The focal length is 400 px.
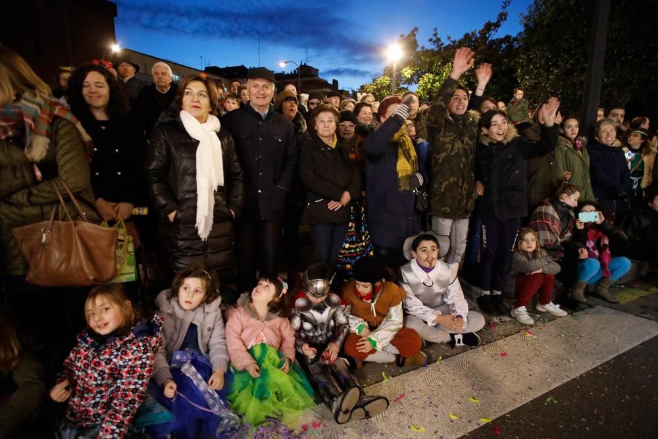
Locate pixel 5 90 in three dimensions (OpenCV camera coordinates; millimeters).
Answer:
(-1928, -769, 2355)

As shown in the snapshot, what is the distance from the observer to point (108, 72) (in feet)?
10.6

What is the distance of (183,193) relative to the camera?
3037 mm

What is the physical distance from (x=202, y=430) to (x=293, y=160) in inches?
91.5

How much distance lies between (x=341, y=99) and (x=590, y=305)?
4994 millimetres

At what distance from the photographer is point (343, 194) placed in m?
3.76

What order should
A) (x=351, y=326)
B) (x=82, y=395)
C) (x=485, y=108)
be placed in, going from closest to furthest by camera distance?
(x=82, y=395), (x=351, y=326), (x=485, y=108)

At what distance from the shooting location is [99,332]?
2.29 m

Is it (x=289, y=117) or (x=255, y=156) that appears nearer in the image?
(x=255, y=156)

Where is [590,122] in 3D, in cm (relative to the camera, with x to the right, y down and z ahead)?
(370, -137, 559)

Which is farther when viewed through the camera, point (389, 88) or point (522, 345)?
point (389, 88)

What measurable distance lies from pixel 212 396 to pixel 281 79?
46.1 m

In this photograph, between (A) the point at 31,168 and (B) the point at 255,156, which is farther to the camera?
(B) the point at 255,156

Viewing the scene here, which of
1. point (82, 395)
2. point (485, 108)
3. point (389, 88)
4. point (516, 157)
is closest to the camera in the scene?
point (82, 395)

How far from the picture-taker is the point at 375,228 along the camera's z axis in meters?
4.04

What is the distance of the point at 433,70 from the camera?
16.2m

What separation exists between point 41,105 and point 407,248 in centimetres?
304

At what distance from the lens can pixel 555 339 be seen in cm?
372

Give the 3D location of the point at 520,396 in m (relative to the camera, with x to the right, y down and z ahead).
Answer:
(1.39, 1.28, 2.87)

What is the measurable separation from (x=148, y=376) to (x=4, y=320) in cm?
84

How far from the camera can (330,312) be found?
3262mm

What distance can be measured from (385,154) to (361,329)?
1.71m

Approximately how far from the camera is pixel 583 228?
15.6ft
